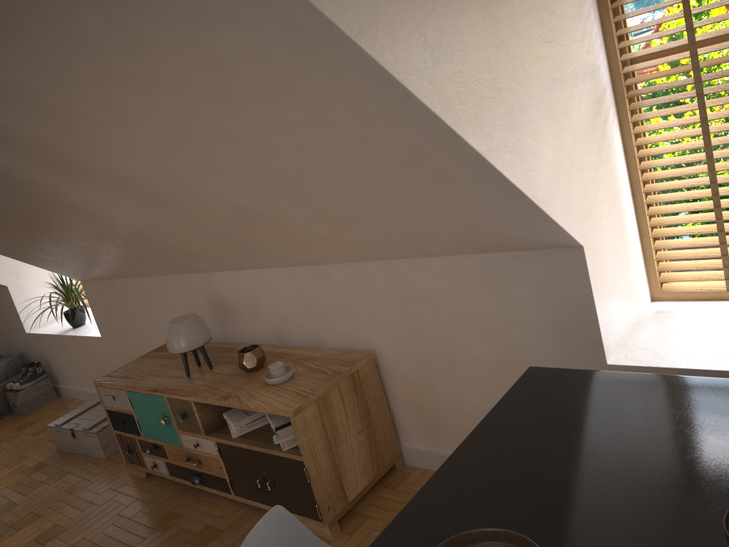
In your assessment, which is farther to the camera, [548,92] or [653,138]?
[653,138]

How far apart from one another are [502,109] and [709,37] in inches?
39.1

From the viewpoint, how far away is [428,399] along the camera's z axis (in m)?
2.95

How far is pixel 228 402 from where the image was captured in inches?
115

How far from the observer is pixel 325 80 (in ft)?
5.02

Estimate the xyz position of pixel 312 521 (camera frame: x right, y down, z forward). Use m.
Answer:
(-0.23, 1.22, 2.80)

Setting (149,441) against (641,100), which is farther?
(149,441)

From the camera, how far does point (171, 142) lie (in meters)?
2.05

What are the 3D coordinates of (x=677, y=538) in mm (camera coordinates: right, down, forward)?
(529, 492, 1066)

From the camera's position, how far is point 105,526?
3.37 meters

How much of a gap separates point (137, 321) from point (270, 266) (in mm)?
1653

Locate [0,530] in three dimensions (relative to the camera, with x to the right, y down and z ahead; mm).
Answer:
(-2102, 1640, 3640)

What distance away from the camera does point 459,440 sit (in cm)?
292

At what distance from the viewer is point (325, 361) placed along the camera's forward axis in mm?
3077

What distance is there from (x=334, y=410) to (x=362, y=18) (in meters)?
1.89

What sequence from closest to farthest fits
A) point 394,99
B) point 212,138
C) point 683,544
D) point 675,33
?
1. point 683,544
2. point 394,99
3. point 212,138
4. point 675,33

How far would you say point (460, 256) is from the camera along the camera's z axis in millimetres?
2575

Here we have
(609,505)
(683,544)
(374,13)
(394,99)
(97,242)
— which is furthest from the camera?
(97,242)

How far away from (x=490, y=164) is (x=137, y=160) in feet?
4.14

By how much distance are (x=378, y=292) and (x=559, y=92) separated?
1218mm

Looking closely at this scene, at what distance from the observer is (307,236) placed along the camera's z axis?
2713 millimetres

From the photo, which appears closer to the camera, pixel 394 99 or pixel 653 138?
pixel 394 99

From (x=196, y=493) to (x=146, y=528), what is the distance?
0.99 ft
